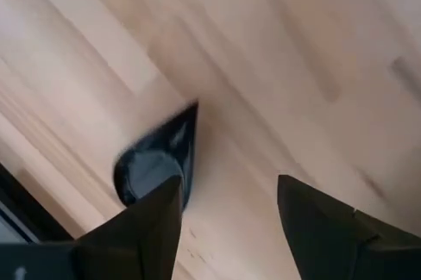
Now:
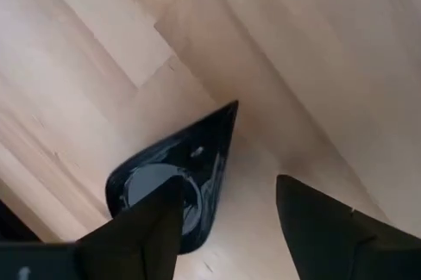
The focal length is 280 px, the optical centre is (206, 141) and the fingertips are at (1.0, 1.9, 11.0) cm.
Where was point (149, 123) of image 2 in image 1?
[143, 121]
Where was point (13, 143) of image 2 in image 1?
[41, 143]
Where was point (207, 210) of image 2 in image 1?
[187, 182]
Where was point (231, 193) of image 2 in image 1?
[201, 167]
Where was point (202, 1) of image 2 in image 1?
[177, 37]
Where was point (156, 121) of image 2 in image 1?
[147, 118]
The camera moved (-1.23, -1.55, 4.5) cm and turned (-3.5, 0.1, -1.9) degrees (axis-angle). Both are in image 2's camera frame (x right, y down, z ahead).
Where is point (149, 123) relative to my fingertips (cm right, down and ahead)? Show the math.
Same point in image 1: (143, 121)
Lens distortion: small
Corrected for the turn = (143, 121) rotated by (3.5, -0.1, 1.9) degrees = (143, 102)
Disparity in y = 102 - 123 = -21 px
Pixels from centre = 102 - 141 = -39 px
Depth = (focal length · move down - pixels from centre · move ahead) / disparity = (280 · (-1.55) - (-39) · 4.5) / (-21) = (-434 - (-175.5)) / (-21) = -258.5 / (-21) = 12.3 cm
Right of the camera = (x - centre x) · depth / focal length = (149 - 206) · 12.3 / 280 = -2.5 cm
Down from the camera = (y - centre y) · depth / focal length = (123 - 141) · 12.3 / 280 = -0.8 cm
Offset = (right, down, depth) - fingertips = (-2.5, -0.8, 12.3) - (1.0, 1.9, 11.0) = (-3.5, -2.7, 1.3) cm
Would closing now pinch that exact spot? no
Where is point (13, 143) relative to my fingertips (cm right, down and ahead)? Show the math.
Same point in image 1: (41, 143)
Lens distortion: small
Corrected for the turn = (41, 143) rotated by (3.5, -0.1, 1.9) degrees = (40, 120)
Disparity in x = 40 - 13 = 27 px
Pixels from centre = 40 - 206 = -166 px
Depth = (focal length · move right - pixels from centre · move ahead) / disparity = (280 · (-1.23) - (-166) · 4.5) / 27 = (-344.4 - (-747)) / 27 = 402.6 / 27 = 14.9 cm
Right of the camera = (x - centre x) · depth / focal length = (13 - 206) · 14.9 / 280 = -10.3 cm
Down from the camera = (y - centre y) · depth / focal length = (143 - 141) · 14.9 / 280 = 0.1 cm
Offset = (right, down, depth) - fingertips = (-10.3, 0.1, 14.9) - (1.0, 1.9, 11.0) = (-11.3, -1.8, 3.9) cm
Would closing now pinch that exact spot? no
